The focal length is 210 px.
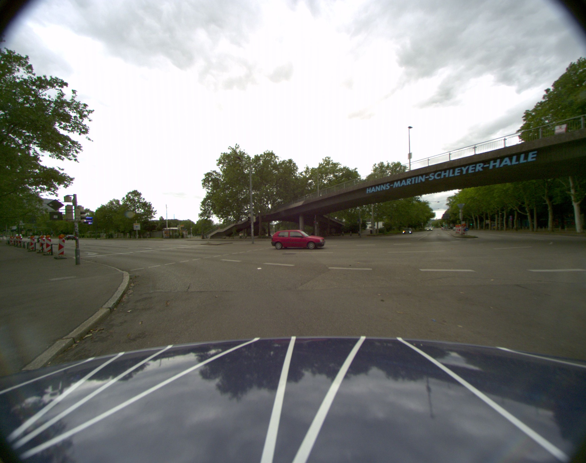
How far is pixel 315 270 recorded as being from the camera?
7257 mm

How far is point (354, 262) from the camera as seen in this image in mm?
8719

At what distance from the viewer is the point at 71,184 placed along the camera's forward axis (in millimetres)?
25957

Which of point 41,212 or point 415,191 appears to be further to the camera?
point 41,212

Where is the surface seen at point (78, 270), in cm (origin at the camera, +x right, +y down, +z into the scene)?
(-985, 170, 938)

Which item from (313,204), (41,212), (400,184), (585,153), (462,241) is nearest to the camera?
(585,153)

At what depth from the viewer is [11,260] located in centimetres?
1314

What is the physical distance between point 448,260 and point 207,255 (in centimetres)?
1322

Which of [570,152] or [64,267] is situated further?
[570,152]

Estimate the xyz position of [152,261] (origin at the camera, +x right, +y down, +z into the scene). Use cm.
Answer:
(-841, 161, 1223)

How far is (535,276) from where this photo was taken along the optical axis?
18.7ft

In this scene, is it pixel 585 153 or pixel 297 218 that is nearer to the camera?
pixel 585 153

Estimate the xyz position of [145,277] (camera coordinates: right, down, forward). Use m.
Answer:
(-5.58, 1.66, 7.73)

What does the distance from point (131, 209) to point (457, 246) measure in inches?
2945

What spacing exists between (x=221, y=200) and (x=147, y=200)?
42.3 m

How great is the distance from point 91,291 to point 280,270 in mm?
5665

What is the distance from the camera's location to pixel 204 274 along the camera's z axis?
8.06m

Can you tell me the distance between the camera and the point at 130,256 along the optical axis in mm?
15341

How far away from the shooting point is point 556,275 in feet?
18.7

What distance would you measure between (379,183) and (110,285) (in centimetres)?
2281

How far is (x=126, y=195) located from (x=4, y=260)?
5675cm

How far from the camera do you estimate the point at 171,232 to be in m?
53.3

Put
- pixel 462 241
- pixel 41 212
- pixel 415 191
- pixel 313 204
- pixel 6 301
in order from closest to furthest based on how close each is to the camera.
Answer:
pixel 6 301 → pixel 462 241 → pixel 415 191 → pixel 313 204 → pixel 41 212
